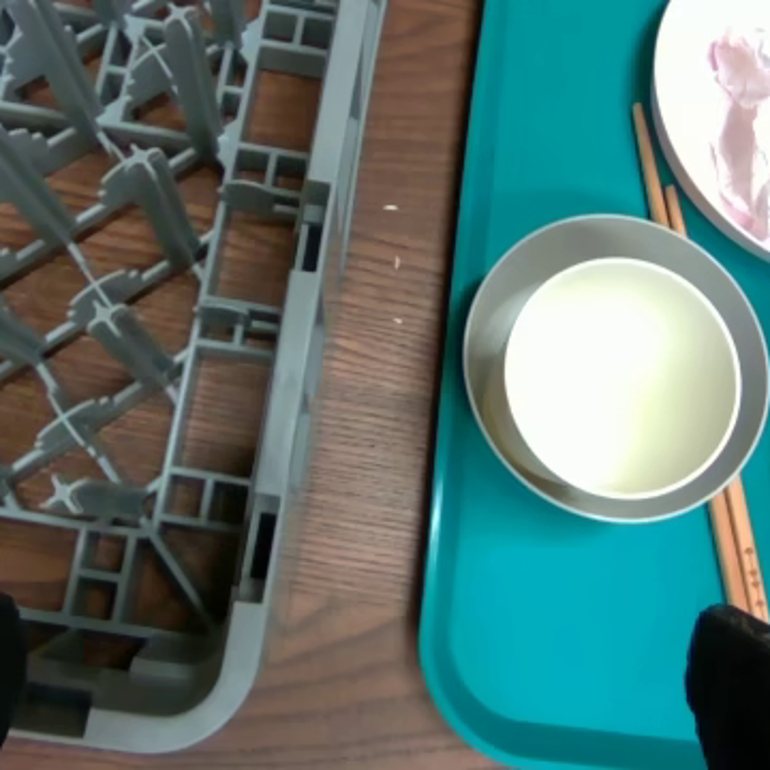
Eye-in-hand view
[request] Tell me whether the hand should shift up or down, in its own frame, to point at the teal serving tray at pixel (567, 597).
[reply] down
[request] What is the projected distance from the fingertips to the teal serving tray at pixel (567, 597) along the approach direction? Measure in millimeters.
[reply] 153 mm
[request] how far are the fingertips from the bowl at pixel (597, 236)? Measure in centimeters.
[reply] 22.5 cm
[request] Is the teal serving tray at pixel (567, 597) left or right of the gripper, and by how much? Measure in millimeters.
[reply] 88 mm right
